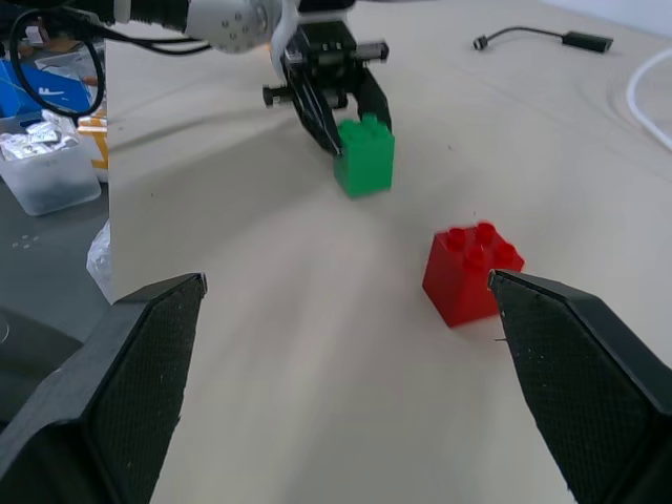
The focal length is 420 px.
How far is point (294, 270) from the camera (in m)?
0.230
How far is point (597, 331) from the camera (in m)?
0.068
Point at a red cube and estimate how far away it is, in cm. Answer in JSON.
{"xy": [465, 252], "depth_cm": 18.6}
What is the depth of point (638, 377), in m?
0.059
